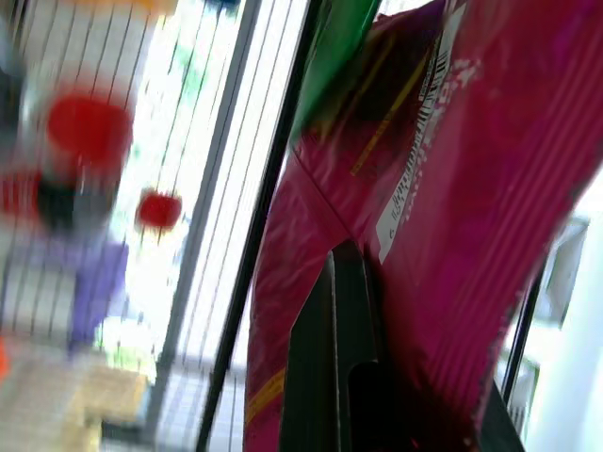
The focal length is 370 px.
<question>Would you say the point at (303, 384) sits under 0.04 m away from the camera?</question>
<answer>no</answer>
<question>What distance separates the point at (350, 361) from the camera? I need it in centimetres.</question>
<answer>The camera is 6.2 cm from the point at (350, 361).</answer>
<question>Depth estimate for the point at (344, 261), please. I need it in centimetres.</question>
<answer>I'd say 8.1 cm.</answer>
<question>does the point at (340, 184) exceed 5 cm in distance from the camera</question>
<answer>yes</answer>
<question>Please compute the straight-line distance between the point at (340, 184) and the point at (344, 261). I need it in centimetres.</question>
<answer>4.9 cm</answer>
